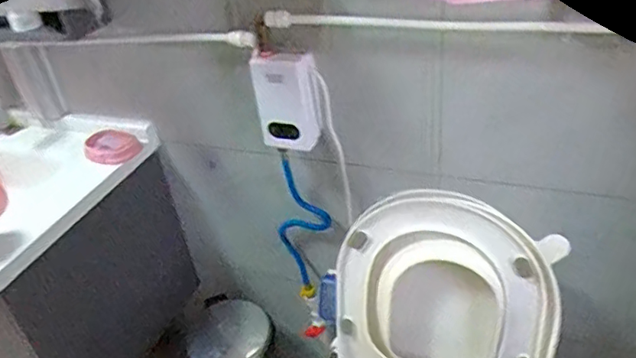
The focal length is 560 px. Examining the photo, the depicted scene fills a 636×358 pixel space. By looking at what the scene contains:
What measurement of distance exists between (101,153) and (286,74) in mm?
449

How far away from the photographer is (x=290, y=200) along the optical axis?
4.211ft

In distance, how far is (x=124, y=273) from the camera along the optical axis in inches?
55.19

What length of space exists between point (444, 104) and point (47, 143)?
89.1 cm

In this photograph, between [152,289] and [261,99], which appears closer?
[261,99]

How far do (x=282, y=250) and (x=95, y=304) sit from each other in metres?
0.560

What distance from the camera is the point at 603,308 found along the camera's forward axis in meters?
1.166

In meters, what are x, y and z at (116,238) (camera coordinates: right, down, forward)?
(-0.462, 0.136, 1.279)

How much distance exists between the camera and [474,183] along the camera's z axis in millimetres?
1070

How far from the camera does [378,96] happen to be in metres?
1.052

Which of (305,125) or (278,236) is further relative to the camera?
(278,236)

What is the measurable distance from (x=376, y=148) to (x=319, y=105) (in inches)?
5.71

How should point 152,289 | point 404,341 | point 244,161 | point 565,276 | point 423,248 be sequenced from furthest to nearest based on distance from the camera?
point 152,289, point 244,161, point 565,276, point 404,341, point 423,248

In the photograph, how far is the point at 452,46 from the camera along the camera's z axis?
95.3 cm

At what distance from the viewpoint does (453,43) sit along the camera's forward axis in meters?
0.950

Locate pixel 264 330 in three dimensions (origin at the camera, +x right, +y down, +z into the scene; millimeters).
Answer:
(-133, 378, 1394)

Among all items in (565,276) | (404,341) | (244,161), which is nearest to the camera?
(404,341)

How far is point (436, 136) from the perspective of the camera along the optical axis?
105.4 centimetres

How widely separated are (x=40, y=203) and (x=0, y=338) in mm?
670

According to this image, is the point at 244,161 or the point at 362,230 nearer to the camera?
the point at 362,230

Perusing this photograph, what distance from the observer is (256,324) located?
1403 mm

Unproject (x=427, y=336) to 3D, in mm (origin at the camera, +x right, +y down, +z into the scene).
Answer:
(200, 288, 1016)

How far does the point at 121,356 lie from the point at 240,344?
0.495 meters
